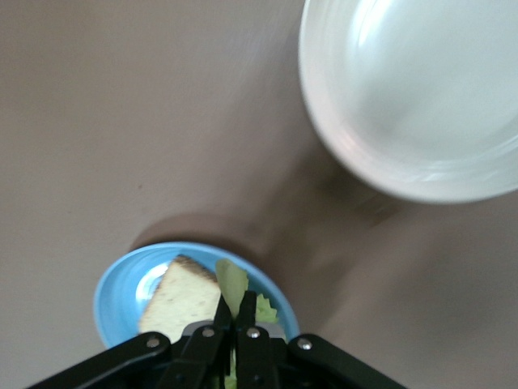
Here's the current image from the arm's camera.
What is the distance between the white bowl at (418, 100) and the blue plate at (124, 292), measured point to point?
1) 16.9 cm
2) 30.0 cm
2
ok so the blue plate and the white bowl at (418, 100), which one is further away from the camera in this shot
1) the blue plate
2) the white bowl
1
